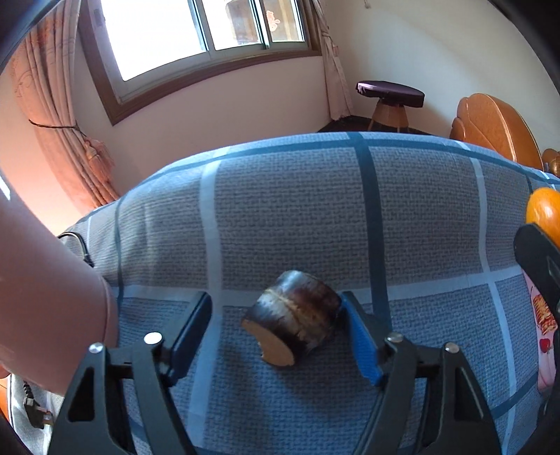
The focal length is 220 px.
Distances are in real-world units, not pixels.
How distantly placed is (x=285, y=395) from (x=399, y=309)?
82mm

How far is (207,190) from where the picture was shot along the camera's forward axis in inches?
5.27

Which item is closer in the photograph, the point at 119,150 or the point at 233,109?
the point at 119,150

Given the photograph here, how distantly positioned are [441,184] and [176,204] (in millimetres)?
186

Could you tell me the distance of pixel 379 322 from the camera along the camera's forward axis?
79 millimetres

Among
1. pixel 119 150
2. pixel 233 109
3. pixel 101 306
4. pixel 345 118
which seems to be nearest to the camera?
pixel 101 306

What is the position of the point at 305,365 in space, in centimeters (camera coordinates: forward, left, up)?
(10.2, -1.7, -6.9)

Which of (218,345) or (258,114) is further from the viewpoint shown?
(258,114)

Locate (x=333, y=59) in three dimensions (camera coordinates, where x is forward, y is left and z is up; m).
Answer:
(1.392, -0.552, 1.657)

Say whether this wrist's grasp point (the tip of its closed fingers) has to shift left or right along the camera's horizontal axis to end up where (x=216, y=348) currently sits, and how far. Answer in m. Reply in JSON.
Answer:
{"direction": "left", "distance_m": 0.034}

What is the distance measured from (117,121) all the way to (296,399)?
0.921m

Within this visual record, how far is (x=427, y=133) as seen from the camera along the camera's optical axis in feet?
5.343

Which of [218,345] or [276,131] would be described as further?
[276,131]

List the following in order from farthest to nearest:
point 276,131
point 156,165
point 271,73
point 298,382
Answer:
point 276,131
point 271,73
point 156,165
point 298,382

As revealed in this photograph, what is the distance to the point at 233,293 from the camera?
13.0 cm

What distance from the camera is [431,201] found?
0.372ft

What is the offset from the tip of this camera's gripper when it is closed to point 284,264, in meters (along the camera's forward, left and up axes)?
(-0.002, -0.007, 0.020)

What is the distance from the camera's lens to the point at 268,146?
142 millimetres

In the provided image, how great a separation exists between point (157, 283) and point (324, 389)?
13.2cm

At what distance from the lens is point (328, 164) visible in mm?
126

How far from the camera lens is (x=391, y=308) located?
11.1 cm

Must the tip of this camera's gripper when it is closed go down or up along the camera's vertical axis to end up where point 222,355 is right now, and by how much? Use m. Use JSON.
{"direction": "down", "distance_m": 0.033}

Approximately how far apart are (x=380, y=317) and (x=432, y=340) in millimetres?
39

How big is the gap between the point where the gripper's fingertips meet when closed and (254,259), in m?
0.025

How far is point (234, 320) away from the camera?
0.123 m

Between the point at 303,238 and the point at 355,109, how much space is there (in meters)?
2.428

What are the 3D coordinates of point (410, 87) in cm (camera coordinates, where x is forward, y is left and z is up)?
(125.8, -123.0, 136.3)
